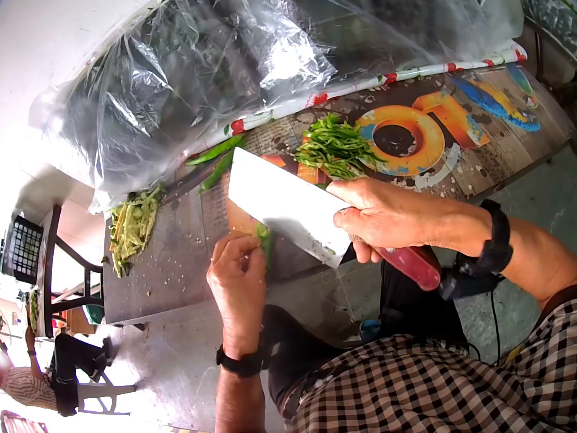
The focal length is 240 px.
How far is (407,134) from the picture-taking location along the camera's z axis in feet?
1.059

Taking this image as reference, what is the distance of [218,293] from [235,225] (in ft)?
0.411

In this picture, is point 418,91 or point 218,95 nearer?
point 418,91

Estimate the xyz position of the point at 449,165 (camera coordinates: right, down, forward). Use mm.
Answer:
(233, -74, 282)

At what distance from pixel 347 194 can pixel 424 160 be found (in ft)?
0.582

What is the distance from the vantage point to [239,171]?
30.3 cm

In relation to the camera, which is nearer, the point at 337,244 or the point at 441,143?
the point at 337,244

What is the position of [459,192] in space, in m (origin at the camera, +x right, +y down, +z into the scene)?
(0.236, -0.034, 0.265)

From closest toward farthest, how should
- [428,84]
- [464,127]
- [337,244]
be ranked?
1. [337,244]
2. [464,127]
3. [428,84]

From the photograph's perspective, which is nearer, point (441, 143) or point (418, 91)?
point (441, 143)

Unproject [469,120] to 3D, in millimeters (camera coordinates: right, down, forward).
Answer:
(310, -166, 294)

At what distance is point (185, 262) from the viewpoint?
1.183 ft

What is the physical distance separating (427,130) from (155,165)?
0.463 m

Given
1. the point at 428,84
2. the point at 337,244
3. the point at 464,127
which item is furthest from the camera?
the point at 428,84

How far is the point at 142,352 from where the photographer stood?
1132 mm

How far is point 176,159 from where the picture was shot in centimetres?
40.2

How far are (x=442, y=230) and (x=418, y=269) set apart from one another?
0.207 ft

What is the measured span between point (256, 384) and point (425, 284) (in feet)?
0.796

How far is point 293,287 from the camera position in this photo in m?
1.040

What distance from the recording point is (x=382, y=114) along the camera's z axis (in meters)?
0.347

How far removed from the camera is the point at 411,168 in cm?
30.0

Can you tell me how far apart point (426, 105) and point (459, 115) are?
6.4 centimetres

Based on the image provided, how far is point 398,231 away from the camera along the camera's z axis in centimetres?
17.9
